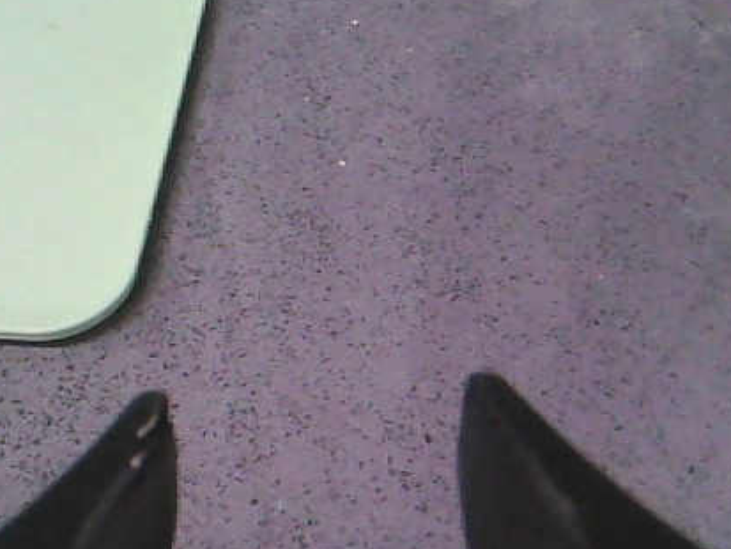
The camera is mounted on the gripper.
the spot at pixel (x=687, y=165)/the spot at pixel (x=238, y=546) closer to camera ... spot at pixel (x=238, y=546)
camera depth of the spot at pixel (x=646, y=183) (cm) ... 41.6
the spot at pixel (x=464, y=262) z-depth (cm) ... 38.0
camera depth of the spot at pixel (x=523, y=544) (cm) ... 9.0
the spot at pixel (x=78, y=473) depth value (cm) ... 9.0
